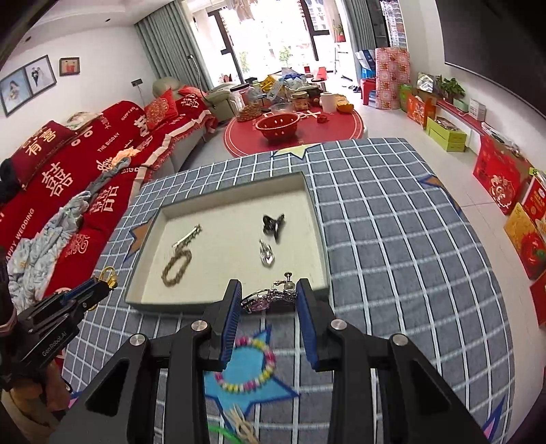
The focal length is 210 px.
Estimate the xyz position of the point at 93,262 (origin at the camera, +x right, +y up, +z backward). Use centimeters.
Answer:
(-77.8, -12.8, -69.4)

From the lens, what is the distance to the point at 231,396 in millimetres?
173

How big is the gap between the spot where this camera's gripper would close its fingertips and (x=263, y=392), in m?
0.13

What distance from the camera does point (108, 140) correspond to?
132.2cm

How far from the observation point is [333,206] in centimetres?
31.2

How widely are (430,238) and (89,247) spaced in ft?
3.76

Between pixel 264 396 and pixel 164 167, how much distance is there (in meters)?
1.47

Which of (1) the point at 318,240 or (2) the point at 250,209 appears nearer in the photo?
(1) the point at 318,240

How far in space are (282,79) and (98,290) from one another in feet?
4.71

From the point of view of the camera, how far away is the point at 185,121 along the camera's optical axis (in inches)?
63.85

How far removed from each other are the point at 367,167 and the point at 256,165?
23.7 centimetres

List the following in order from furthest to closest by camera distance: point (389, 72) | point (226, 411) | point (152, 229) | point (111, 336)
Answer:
point (389, 72)
point (152, 229)
point (111, 336)
point (226, 411)

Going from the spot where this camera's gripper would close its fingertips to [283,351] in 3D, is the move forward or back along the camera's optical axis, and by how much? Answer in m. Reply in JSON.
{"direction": "forward", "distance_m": 0.067}

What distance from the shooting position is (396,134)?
4.691ft

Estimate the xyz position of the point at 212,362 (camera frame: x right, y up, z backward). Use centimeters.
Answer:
(-1.9, -4.4, -6.1)

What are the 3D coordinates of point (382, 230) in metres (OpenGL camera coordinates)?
(0.159, 0.004, -0.260)

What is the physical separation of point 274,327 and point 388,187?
0.933 ft

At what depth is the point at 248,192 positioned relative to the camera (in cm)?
36.0

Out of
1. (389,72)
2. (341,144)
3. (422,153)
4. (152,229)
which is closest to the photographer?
(152,229)

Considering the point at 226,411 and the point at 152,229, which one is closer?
the point at 226,411

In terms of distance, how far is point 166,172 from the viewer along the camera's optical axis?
1.32 metres

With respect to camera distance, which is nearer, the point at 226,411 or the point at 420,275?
the point at 226,411

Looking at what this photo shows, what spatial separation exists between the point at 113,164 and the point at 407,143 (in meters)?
1.64

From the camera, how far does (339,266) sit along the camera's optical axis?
245 millimetres

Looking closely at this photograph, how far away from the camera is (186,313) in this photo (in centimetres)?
25.3

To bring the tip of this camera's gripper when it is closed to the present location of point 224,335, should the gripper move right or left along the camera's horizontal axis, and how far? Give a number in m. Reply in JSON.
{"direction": "left", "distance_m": 0.017}

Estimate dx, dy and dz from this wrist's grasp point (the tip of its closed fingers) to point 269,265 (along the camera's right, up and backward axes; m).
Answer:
(0.002, -0.005, -0.141)
